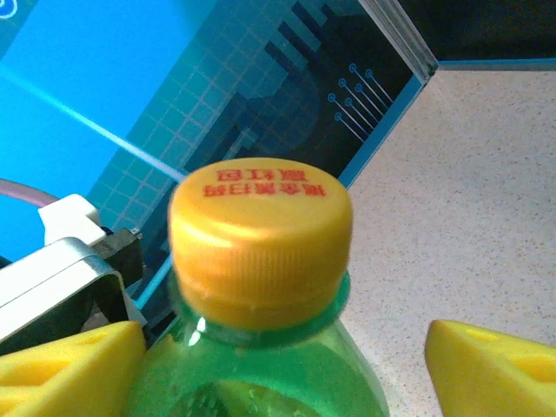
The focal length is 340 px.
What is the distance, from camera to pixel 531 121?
49.2cm

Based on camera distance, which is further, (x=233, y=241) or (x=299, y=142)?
(x=299, y=142)

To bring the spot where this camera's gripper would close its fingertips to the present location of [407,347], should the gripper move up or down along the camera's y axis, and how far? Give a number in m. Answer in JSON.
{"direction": "down", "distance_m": 0.152}

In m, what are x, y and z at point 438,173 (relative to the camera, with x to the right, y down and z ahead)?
(0.267, -0.065, 0.568)

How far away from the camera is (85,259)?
107 millimetres

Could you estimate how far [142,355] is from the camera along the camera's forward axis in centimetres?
9.2

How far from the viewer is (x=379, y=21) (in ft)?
2.205

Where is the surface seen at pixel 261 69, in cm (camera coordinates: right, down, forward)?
(-3.4, -26.4, 62.6)

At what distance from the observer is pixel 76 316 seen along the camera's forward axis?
10.7 centimetres

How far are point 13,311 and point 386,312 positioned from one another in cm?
49.7

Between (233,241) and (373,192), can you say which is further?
(373,192)

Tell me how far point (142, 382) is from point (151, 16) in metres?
0.595

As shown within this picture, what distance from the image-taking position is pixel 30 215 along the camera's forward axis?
1.721 ft

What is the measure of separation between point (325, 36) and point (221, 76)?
0.219 metres

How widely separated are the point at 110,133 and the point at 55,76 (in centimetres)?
10.9

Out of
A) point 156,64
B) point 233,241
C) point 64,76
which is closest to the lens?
point 233,241

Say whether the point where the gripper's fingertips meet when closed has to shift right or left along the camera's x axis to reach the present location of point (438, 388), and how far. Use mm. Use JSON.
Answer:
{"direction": "right", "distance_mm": 40}

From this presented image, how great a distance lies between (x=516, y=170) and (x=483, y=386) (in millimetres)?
506

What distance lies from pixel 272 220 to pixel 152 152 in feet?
1.959

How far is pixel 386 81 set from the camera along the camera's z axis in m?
0.736

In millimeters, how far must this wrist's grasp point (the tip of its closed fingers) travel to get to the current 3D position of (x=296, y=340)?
21

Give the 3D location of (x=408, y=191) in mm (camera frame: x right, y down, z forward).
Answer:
(228, -36, 597)

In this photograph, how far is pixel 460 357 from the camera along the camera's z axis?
77 mm

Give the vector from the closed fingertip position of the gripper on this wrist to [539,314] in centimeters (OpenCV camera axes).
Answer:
(28.8, 8.0, 28.0)

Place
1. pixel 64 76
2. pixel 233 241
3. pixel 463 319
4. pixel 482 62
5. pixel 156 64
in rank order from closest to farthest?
1. pixel 233 241
2. pixel 463 319
3. pixel 64 76
4. pixel 156 64
5. pixel 482 62

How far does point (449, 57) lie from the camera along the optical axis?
27.22 inches

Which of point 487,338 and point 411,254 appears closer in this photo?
point 487,338
